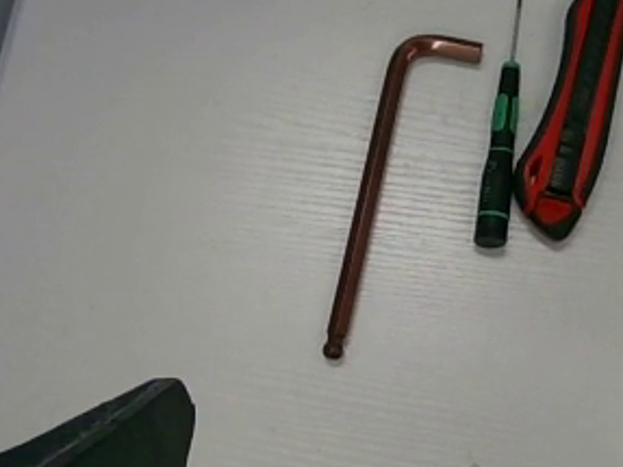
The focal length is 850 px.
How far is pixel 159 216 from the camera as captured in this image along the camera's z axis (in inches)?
17.75

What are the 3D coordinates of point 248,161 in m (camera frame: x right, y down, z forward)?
(-0.031, -0.036, 0.451)

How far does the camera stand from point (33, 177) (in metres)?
0.467

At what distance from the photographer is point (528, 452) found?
15.37 inches

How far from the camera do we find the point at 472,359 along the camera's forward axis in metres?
0.407

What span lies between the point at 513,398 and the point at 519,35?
19.1 cm

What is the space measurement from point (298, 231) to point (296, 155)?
0.133 feet

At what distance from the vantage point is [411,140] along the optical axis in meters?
0.441

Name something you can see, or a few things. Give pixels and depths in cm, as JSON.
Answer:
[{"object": "green screwdriver", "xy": [502, 170], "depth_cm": 41.6}, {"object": "brown hex key", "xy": [370, 187], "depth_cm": 43.1}]

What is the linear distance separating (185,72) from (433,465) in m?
0.241

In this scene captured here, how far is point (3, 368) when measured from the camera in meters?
0.442

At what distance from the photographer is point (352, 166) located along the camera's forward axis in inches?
17.40

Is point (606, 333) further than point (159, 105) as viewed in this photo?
No

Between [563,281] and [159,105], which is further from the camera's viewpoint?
[159,105]

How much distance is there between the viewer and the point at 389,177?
1.436 ft

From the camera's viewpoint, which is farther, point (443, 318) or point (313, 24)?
point (313, 24)

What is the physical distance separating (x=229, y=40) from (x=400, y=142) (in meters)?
0.108

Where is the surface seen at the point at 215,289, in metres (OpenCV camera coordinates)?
(-0.046, 0.029, 0.436)
